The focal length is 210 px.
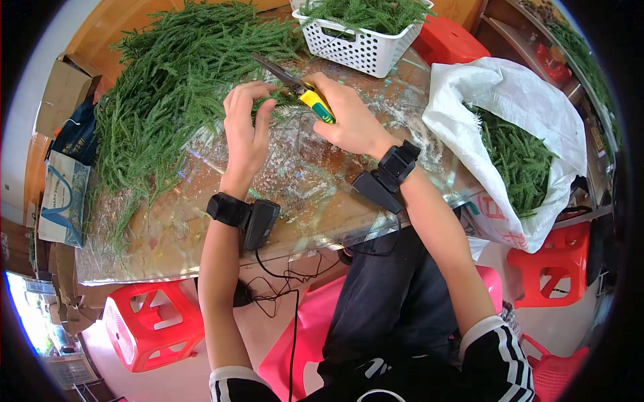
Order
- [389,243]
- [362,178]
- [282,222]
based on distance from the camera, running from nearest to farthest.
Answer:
[362,178] → [282,222] → [389,243]

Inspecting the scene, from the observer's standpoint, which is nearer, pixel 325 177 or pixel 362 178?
pixel 362 178

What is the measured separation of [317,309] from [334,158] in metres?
0.371

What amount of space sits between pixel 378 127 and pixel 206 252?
0.272 meters

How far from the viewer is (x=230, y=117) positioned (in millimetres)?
203

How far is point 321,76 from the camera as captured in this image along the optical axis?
0.656 feet

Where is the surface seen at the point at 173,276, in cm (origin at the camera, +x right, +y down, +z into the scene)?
(-26.8, 15.0, 30.4)

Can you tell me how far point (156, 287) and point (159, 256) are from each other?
1.877 feet

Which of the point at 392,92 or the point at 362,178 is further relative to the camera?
the point at 392,92

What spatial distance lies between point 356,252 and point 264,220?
0.256 m

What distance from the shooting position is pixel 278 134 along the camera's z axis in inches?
12.94

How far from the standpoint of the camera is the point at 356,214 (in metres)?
0.289

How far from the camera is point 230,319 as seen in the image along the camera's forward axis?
23.4 centimetres

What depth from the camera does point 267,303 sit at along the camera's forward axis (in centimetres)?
76.1

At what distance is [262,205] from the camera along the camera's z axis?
0.256m

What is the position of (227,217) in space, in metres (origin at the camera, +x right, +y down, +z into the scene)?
(-0.108, 0.025, 0.244)

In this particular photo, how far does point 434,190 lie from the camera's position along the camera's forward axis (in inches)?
9.16

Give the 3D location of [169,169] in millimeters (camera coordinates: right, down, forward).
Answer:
(-298, -60, 346)

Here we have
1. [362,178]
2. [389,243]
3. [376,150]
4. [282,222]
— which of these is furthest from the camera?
[389,243]

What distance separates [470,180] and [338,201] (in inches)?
9.17

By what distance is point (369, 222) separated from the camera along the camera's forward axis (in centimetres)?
28.7

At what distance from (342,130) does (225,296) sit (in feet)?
0.849
